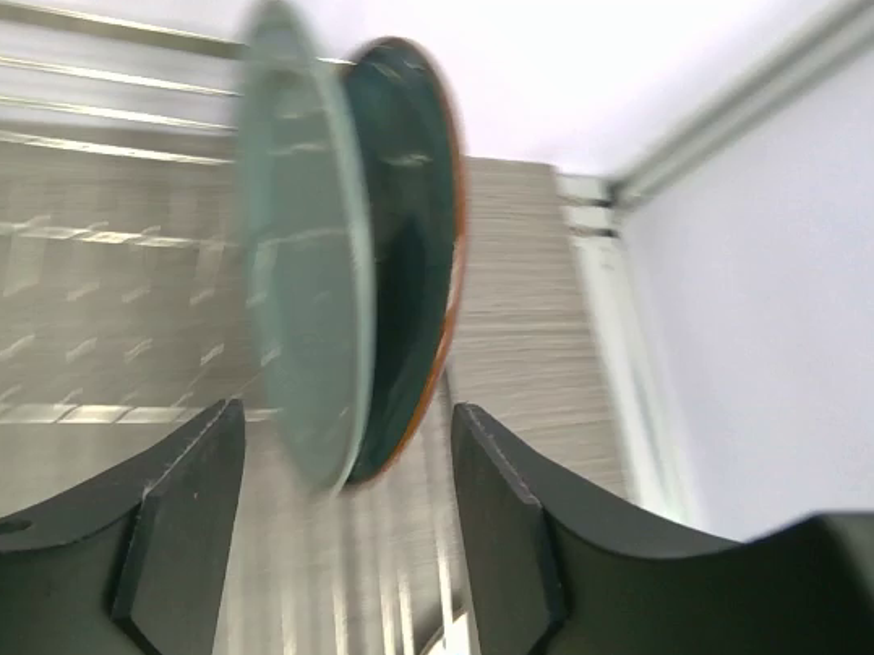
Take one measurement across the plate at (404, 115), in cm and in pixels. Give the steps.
Actual size ~ 15.9 cm
Edges: (404, 39), (409, 439)
Apparent size = sqrt((409 - 404)**2 + (439 - 39)**2) = 400 px
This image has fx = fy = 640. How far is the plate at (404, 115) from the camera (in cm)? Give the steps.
Depth = focal length * actual size / apparent size = 640 * 15.9 / 400 = 25.4 cm
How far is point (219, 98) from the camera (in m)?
0.40
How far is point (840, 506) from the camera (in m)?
0.43
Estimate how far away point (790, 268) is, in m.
0.46
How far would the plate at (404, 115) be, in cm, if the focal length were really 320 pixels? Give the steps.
Depth = focal length * actual size / apparent size = 320 * 15.9 / 400 = 12.7 cm
